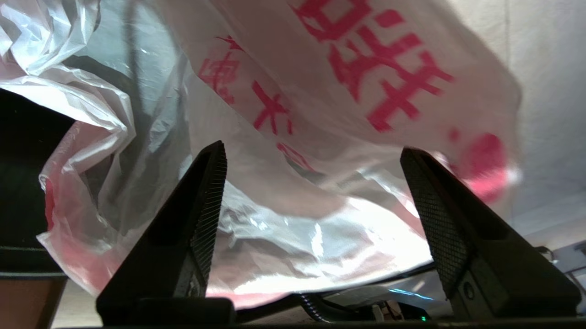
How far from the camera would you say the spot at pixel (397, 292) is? About 38.1 cm.
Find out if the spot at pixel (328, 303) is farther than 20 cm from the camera Yes.
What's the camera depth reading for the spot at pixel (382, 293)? About 37.7 cm.
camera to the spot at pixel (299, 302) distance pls About 34.2 cm.
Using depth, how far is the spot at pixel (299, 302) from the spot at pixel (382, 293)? About 11.3 cm.
